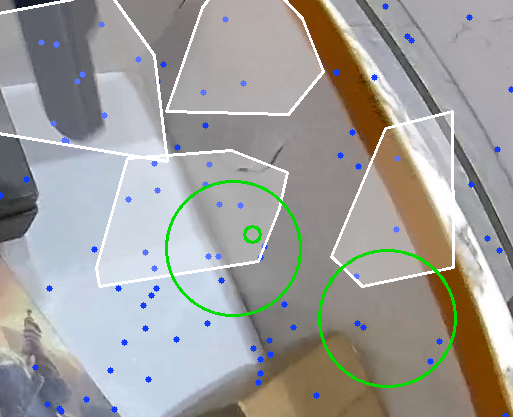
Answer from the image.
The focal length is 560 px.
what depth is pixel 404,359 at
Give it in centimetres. 20.4
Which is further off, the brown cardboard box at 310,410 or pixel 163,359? pixel 163,359
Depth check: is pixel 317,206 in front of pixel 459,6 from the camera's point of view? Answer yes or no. yes
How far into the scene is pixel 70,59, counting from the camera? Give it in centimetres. 9.0
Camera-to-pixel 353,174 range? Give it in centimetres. 20.7
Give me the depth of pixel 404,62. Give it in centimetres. 133.7
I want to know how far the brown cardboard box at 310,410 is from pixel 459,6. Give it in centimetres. 145.0
